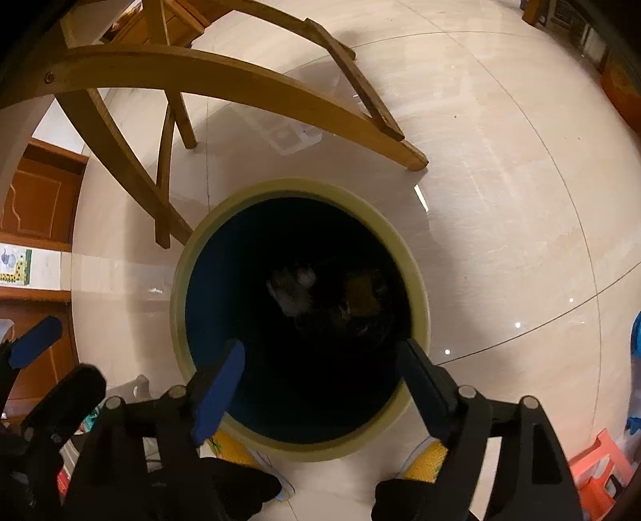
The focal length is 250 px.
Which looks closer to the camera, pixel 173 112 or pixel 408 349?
pixel 408 349

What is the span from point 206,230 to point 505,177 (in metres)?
0.476

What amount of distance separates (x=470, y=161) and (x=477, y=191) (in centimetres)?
6.1

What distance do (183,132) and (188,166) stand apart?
10.4 cm

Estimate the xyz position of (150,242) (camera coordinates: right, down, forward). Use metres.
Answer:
(-0.517, -0.102, 0.608)

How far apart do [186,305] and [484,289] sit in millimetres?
417

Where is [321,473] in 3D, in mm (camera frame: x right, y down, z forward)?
(1, 425, 403)

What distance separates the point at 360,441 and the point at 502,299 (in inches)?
13.18

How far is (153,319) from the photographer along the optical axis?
586mm

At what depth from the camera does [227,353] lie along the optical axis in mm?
102

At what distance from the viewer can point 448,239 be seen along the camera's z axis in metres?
0.360

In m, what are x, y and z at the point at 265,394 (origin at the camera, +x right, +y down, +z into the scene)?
(-0.065, 0.138, 0.258)

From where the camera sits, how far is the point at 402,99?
0.389 meters

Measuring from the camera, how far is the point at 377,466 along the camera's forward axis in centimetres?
36.7

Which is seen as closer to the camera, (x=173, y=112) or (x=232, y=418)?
(x=232, y=418)

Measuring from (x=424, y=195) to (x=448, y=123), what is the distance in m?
0.174

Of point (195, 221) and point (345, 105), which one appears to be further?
point (195, 221)

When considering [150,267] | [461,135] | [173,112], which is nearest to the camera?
[461,135]

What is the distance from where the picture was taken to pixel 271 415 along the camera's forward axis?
0.225 metres

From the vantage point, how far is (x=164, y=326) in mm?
568

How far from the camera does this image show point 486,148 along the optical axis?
0.336 m

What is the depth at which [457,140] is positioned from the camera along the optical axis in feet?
1.164

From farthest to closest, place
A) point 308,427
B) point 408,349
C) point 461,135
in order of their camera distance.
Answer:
1. point 461,135
2. point 308,427
3. point 408,349
